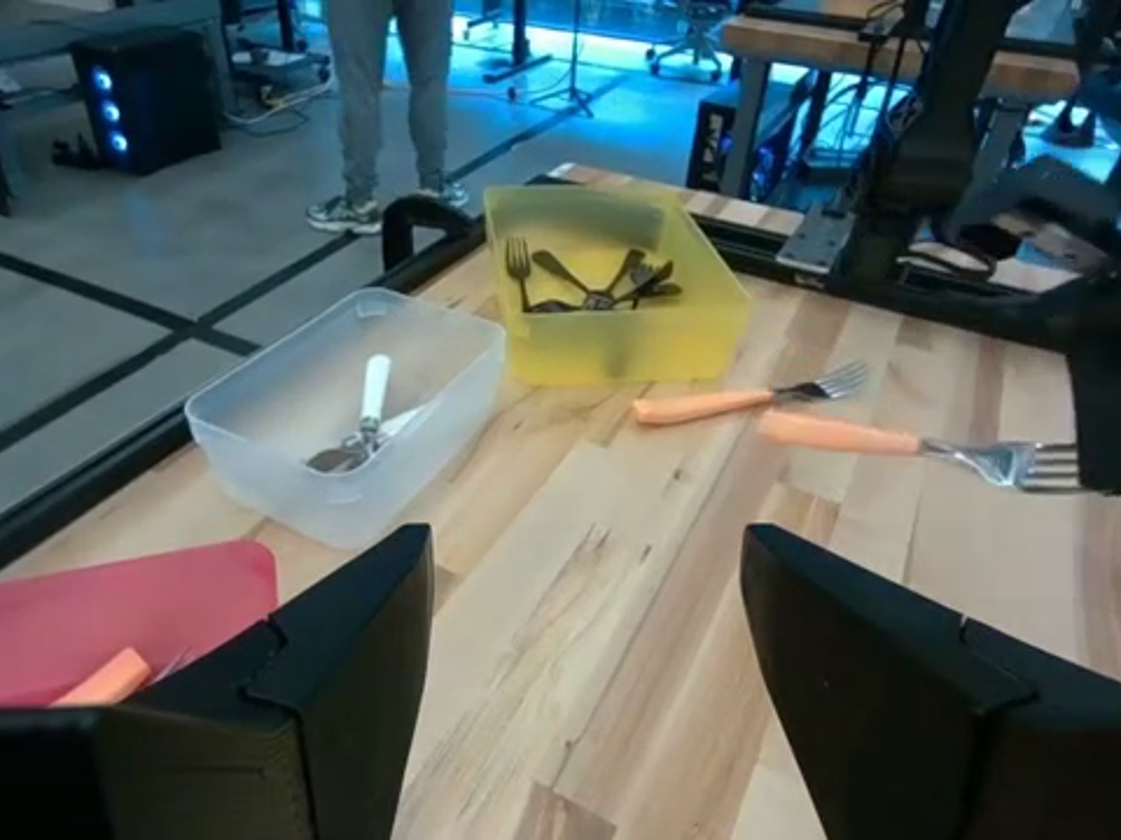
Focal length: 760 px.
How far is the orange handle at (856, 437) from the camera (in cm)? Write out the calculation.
Actual size ≈ 11.3 cm
Edge pixels: (757, 425), (920, 446)
Size in pixels = √((920 - 757)² + (446 - 425)²) = 164 px
Depth = focal length · actual size / size in pixels = 760 · 11.3 / 164 = 52.4 cm
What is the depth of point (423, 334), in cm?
55.8
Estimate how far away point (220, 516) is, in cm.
45.7
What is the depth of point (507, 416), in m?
0.548
